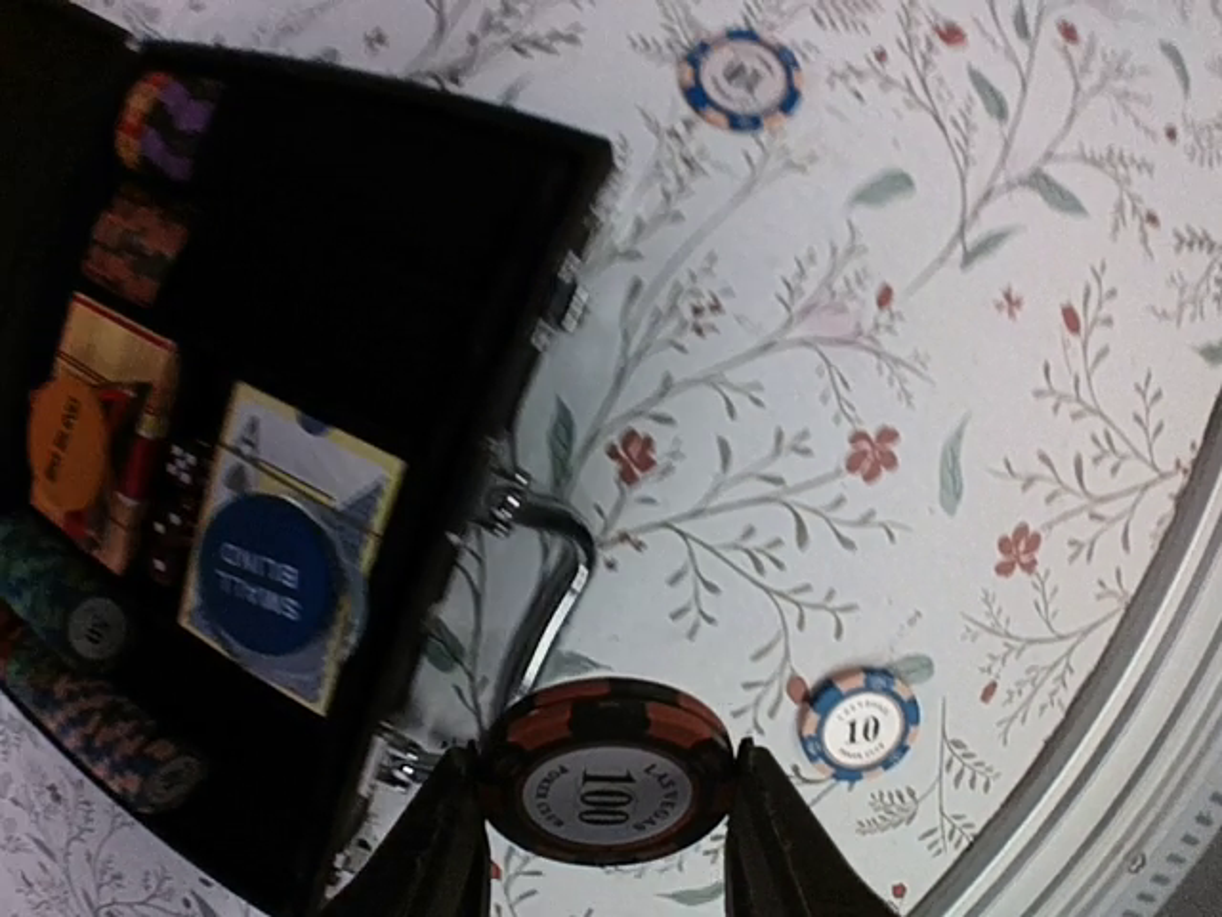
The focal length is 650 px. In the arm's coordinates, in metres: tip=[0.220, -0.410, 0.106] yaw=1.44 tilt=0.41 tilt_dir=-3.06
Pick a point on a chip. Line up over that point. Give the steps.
Chip: pixel (604, 772)
Spot straight below the gripper: (607, 777)
Gap right in the image ≈ 0.000 m
Gap up in the image ≈ 0.005 m
Image right, in the arm's axes = (cos(yaw), sin(yaw)) = (cos(1.44), sin(1.44)) = (0.130, 0.991)
Image up, in the arm's axes = (-sin(yaw), cos(yaw)) = (-0.991, 0.130)
Move = gap right × image right + gap up × image up = 0.000 × (0.130, 0.991) + 0.005 × (-0.991, 0.130) = (-0.005, 0.001) m
Target = tip + move = (0.220, -0.410) + (-0.005, 0.001) = (0.215, -0.409) m
Length of the move = √((-0.005)² + 0.001²) = 0.005 m
Already lined up (within 0.02 m)? 0.005 < 0.02, so yes
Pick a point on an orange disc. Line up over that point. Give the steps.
Orange disc: pixel (69, 438)
Spot straight below the gripper: (607, 777)
Gap right in the image ≈ -0.196 m
Gap up in the image ≈ 0.053 m
Image right, in the arm's axes = (cos(yaw), sin(yaw)) = (cos(1.44), sin(1.44)) = (0.130, 0.991)
Image up, in the arm's axes = (-sin(yaw), cos(yaw)) = (-0.991, 0.130)
Move = gap right × image right + gap up × image up = -0.196 × (0.130, 0.991) + 0.053 × (-0.991, 0.130) = (-0.078, -0.187) m
Target = tip + move = (0.220, -0.410) + (-0.078, -0.187) = (0.142, -0.597) m
Length of the move = √((-0.078)² + (-0.187)²) = 0.203 m
Already lined up (within 0.02 m)? 0.203 ≥ 0.02, so no
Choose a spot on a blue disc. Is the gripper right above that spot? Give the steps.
Blue disc: pixel (270, 572)
Spot straight below the gripper: (607, 777)
Gap right in the image ≈ -0.104 m
Gap up in the image ≈ 0.014 m
Image right, in the arm's axes = (cos(yaw), sin(yaw)) = (cos(1.44), sin(1.44)) = (0.130, 0.991)
Image up, in the arm's axes = (-sin(yaw), cos(yaw)) = (-0.991, 0.130)
Move = gap right × image right + gap up × image up = -0.104 × (0.130, 0.991) + 0.014 × (-0.991, 0.130) = (-0.027, -0.101) m
Target = tip + move = (0.220, -0.410) + (-0.027, -0.101) = (0.193, -0.511) m
Length of the move = √((-0.027)² + (-0.101)²) = 0.105 m
Lined up (within 0.02 m)? 0.105 ≥ 0.02, so no
